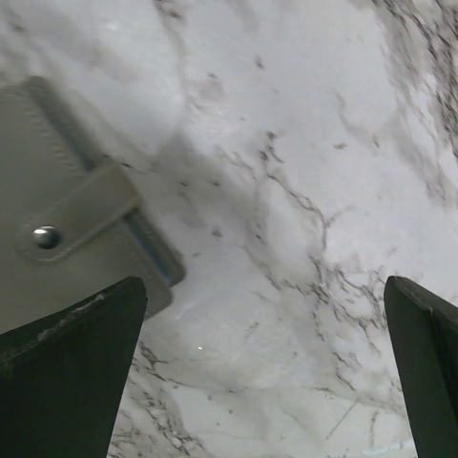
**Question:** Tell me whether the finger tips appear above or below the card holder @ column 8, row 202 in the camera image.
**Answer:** below

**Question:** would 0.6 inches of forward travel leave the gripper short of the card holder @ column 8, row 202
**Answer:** yes

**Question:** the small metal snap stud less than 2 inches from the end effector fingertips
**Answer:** no

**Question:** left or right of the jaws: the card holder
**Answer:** left

